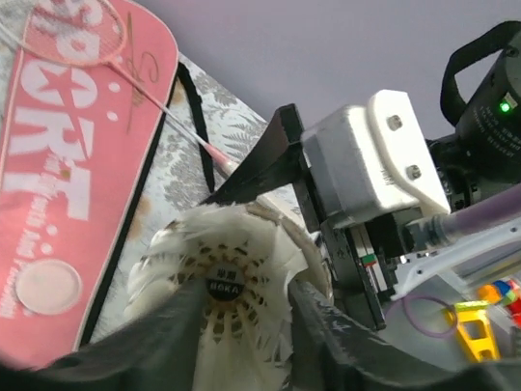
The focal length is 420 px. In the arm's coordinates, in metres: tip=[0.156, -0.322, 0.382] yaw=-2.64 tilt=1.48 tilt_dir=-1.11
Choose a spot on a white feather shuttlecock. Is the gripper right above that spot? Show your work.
White feather shuttlecock: pixel (229, 319)
Going straight down, the gripper lands at: (243, 288)
Offset right in the image ≈ -0.002 m
Offset up in the image ≈ -0.008 m
Image right, in the arm's axes = (cos(yaw), sin(yaw)) = (cos(-2.64), sin(-2.64)) = (-0.877, -0.481)
Image up, in the arm's axes = (-sin(yaw), cos(yaw)) = (0.481, -0.877)
Move = offset right × image right + offset up × image up = -0.002 × (-0.877, -0.481) + (-0.008) × (0.481, -0.877) = (-0.002, 0.008) m
Goal = tip + move = (0.156, -0.322) + (-0.002, 0.008) = (0.154, -0.314) m
Distance to move = √((-0.002)² + 0.008²) = 0.008 m
Lined up (within 0.02 m)? 0.008 < 0.02, so yes
